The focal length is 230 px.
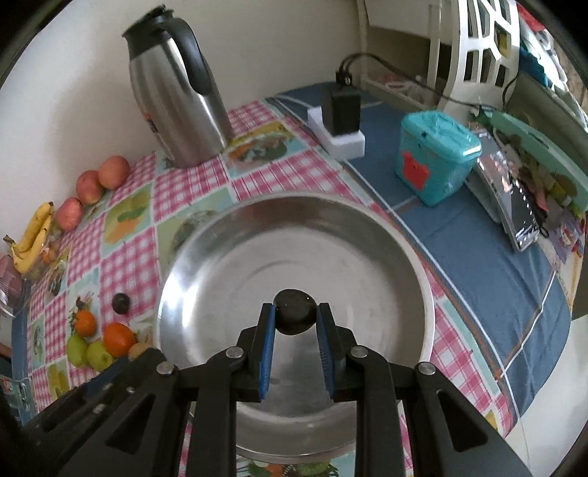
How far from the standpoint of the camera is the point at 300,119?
34.4 cm

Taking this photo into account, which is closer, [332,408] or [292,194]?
[332,408]

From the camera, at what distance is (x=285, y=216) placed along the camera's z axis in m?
0.224

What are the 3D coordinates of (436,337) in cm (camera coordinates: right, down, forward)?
(12.5, 7.5, 15.8)

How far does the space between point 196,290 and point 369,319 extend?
0.165 m

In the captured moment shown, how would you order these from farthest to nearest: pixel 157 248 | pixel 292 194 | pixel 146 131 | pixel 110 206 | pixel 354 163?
1. pixel 146 131
2. pixel 110 206
3. pixel 354 163
4. pixel 157 248
5. pixel 292 194

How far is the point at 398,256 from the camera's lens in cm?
17.4

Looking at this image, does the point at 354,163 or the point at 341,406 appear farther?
the point at 354,163

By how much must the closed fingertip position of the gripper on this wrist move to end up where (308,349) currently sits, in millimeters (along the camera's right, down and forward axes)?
(11, 45, 46)

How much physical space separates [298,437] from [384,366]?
0.381 ft

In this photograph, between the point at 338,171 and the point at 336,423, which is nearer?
the point at 336,423

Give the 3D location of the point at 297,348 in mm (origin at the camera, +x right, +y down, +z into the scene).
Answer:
(4, 81, 177)

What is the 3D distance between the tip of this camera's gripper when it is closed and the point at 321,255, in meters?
0.095

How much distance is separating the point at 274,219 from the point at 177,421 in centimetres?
19.6

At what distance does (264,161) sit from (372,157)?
0.148m

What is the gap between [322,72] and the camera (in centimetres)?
41.3

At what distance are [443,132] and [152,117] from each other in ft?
1.217

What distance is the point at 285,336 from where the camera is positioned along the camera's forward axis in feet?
0.601

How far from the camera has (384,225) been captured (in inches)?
7.20

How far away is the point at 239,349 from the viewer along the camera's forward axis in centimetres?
7.9

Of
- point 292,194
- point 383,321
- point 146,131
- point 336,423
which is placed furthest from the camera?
point 146,131

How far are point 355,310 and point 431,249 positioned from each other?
0.341ft

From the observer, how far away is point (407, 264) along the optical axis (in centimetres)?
16.6

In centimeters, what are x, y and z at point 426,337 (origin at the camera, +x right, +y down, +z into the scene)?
(9.5, 6.1, 13.3)

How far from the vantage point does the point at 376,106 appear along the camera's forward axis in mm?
352

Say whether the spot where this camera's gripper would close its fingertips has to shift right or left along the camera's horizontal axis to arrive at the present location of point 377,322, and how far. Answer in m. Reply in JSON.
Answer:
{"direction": "right", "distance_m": 0.071}

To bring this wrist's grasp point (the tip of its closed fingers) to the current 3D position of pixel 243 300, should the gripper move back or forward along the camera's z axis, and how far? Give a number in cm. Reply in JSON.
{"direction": "forward", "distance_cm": 7.5}
